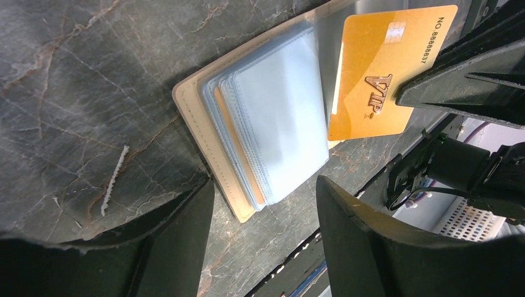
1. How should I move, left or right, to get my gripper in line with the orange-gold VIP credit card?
right
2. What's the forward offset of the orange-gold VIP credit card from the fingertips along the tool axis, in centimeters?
4.7 centimeters
